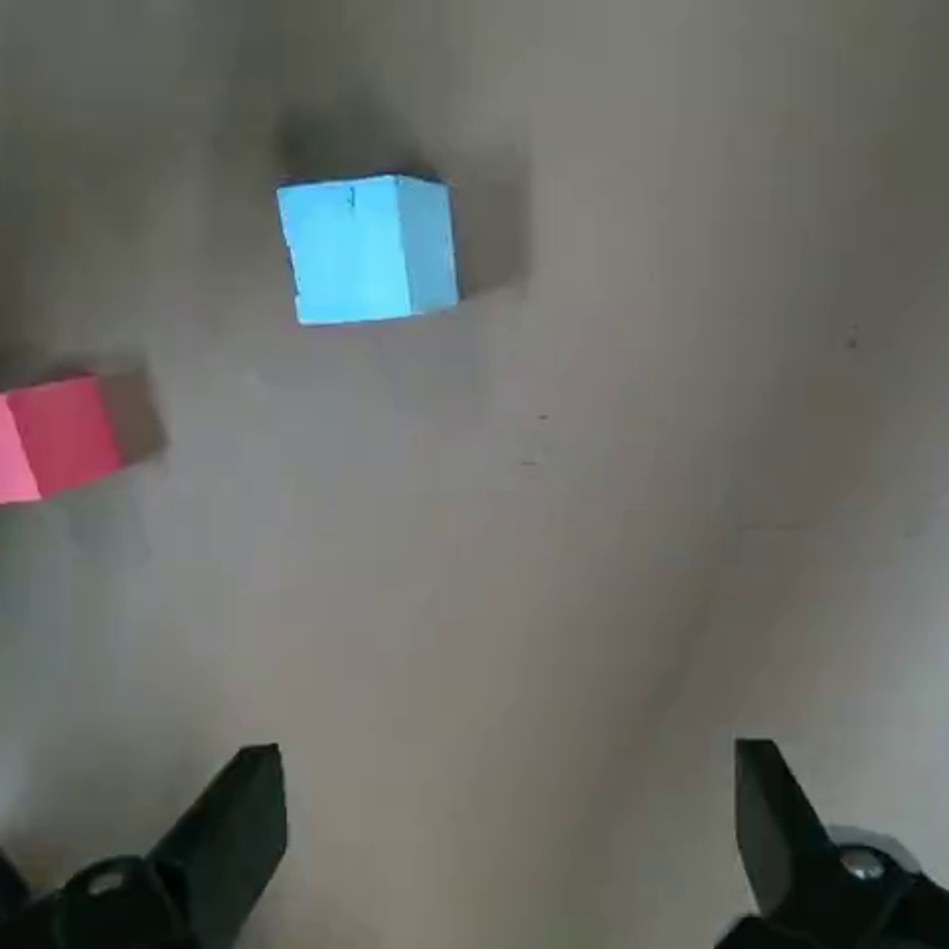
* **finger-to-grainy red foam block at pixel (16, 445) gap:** 396 millimetres
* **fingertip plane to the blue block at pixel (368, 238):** 202 millimetres
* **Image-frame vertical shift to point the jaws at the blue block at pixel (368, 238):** up
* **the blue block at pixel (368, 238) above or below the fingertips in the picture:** above
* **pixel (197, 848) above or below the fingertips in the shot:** below
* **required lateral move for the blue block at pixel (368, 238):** left
